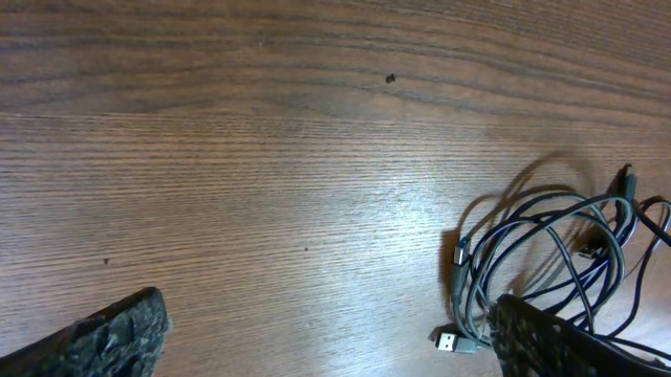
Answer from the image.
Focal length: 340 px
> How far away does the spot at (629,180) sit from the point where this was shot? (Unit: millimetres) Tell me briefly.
It's about 246 mm away.
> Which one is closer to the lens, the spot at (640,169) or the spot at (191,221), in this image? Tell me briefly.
Going with the spot at (191,221).
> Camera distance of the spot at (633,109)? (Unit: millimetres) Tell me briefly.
Somewhere near 220 mm.
